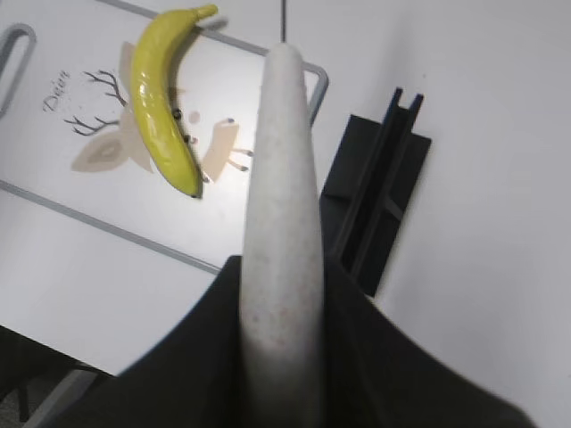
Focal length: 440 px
Prompt: is the point at (286,141) closer than 4 cm to the camera
Response: no

Prompt: Is the point at (401,127) located more distant from the camera compared to the point at (137,34)?
Response: no

Prompt: How far is the point at (359,281) from where the picture was taken in cm?
Response: 39.9

Prompt: Estimate the distance that separates the point at (359,281) and the point at (137,34). [cm]
Response: 32.1

Prompt: What's the z-distance of the point at (380,258) from the camera in cm?
Response: 39.7

